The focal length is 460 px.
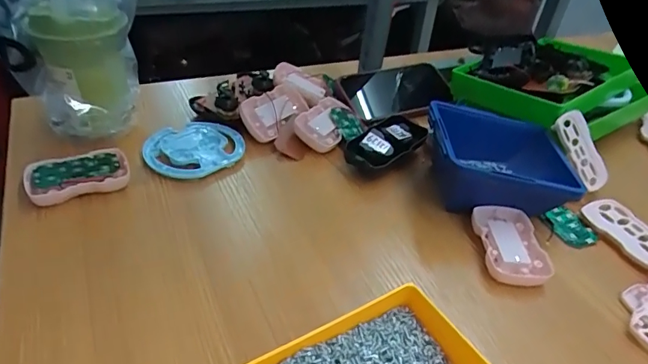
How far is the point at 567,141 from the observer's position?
19.28 inches

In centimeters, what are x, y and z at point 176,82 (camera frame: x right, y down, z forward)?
(-20.4, -13.7, 63.3)

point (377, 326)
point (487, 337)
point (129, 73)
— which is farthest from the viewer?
point (129, 73)

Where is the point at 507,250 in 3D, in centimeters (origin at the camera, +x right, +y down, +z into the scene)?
(16.5, 6.1, 41.3)

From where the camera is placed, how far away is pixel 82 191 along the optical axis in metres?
0.43

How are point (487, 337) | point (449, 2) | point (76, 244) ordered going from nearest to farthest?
point (487, 337)
point (76, 244)
point (449, 2)

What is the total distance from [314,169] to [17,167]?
293 mm

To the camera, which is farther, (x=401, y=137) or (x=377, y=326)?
(x=401, y=137)

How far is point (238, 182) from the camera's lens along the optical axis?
484 mm

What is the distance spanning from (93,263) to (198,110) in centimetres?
22.4

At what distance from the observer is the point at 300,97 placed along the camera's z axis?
57.8cm

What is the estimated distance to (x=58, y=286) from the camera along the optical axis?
40.8 centimetres

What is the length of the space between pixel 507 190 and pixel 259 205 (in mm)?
243

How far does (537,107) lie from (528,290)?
227 mm

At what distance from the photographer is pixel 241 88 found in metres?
0.58

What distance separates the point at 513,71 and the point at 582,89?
0.260ft

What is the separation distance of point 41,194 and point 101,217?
0.183 feet

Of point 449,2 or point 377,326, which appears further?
point 449,2

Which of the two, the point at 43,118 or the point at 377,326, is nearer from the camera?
the point at 377,326

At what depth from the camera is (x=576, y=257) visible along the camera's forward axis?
1.403ft

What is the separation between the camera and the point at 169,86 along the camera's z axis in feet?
2.06

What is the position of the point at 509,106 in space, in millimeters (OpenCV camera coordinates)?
(221, -91, 546)

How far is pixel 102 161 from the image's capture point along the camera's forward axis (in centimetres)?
45.4
